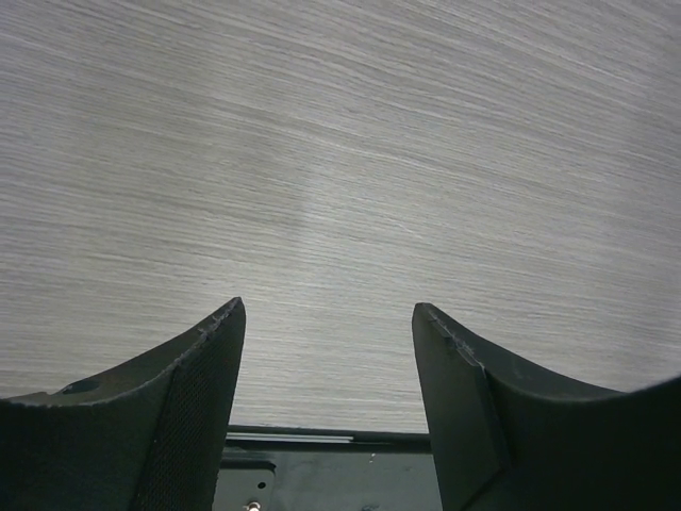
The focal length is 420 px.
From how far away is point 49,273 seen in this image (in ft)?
0.853

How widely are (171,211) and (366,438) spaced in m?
0.244

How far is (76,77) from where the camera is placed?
23.8cm

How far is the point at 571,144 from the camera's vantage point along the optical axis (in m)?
0.338

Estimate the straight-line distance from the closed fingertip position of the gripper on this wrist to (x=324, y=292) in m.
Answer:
0.164

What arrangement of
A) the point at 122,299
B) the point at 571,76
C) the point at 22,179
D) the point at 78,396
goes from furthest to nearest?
the point at 571,76, the point at 122,299, the point at 22,179, the point at 78,396

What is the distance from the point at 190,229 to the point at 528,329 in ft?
0.975

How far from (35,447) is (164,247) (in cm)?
24.2

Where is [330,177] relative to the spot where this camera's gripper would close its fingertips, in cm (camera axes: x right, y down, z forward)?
(-0.4, -7.4, 14.3)

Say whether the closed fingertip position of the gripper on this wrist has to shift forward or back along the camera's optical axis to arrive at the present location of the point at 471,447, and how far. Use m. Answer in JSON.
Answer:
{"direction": "back", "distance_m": 0.060}

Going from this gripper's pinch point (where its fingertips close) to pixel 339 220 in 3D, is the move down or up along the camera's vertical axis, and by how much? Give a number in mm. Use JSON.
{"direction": "up", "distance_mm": 45}

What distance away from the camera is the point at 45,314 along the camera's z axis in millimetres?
265

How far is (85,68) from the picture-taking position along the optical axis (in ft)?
0.781

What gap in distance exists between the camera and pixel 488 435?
8.0cm

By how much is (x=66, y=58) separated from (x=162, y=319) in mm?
168

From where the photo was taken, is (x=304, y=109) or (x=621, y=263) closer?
(x=304, y=109)

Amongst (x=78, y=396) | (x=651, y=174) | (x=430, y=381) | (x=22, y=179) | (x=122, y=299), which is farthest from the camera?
(x=651, y=174)

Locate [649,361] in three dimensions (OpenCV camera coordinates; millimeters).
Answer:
(320, 107, 428)

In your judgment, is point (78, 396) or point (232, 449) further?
point (232, 449)

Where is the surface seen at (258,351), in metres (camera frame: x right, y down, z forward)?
(-0.062, 0.070, 0.311)

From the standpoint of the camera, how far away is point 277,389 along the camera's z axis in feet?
1.060

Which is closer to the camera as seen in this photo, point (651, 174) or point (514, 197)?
point (514, 197)

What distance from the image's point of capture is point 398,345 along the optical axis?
0.342 meters

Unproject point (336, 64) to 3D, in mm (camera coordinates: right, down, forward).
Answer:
(-3, -128, 275)

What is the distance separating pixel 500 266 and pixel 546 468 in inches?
12.07

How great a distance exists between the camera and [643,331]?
415 mm

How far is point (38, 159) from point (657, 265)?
1.674 feet
